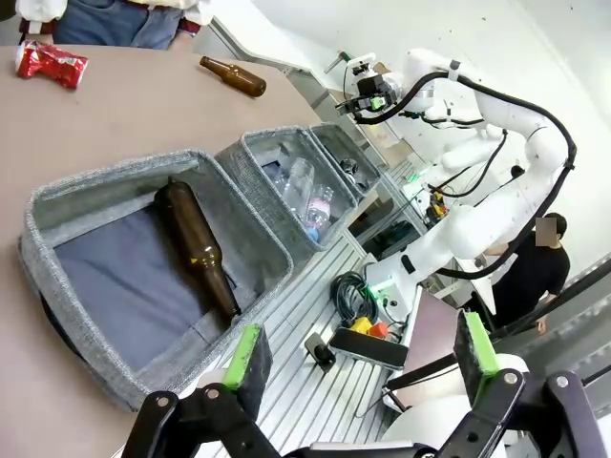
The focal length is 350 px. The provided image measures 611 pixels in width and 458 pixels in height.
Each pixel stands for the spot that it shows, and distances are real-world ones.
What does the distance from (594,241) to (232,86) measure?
365.7 centimetres

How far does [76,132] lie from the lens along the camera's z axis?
407mm

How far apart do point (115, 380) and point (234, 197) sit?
0.298m

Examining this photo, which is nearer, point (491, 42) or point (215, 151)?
point (215, 151)

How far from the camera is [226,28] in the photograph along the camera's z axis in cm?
110.1

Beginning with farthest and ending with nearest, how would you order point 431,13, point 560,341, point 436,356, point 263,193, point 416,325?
point 431,13 > point 560,341 > point 416,325 > point 436,356 > point 263,193

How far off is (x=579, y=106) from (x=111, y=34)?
3.564 m

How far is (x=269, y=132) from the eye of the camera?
23.48 inches

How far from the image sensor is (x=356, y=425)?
688mm

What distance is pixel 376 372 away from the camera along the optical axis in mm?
852

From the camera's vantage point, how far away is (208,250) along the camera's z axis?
42.1 cm

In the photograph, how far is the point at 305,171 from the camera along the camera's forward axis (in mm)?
688

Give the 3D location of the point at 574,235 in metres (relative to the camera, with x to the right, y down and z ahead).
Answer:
(2.714, 0.010, 2.756)

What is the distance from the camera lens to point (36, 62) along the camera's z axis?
358 millimetres

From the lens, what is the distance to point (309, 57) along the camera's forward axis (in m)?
1.973

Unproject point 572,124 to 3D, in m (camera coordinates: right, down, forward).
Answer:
(2.521, -1.037, 2.460)

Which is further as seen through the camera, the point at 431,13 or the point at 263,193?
the point at 431,13

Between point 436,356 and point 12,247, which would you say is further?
point 436,356

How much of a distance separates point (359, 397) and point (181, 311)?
0.538m

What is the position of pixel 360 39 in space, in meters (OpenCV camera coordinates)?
(0.601, -2.133, 3.355)

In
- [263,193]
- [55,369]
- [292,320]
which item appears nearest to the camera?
[55,369]

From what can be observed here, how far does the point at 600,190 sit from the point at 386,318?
3.124m

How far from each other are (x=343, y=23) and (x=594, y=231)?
338.9cm
